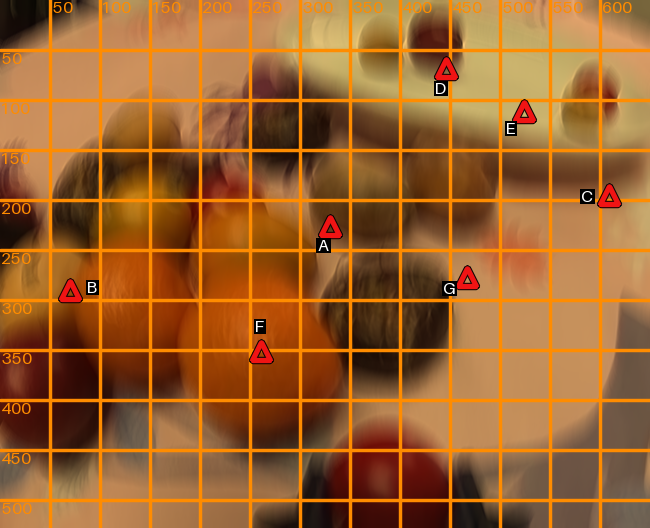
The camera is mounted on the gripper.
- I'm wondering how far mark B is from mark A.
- 100 millimeters
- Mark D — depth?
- Roughly 311 millimeters from the viewpoint.
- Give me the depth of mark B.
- Roughly 143 millimeters from the viewpoint.
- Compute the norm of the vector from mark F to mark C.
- roughly 207 millimeters
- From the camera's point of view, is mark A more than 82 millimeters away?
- Yep.
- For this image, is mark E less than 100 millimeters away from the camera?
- Nope.
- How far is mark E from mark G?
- It comes to 156 millimeters.
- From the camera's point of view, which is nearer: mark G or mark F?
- The closer one is mark F.
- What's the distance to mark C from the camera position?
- Roughly 219 millimeters from the viewpoint.
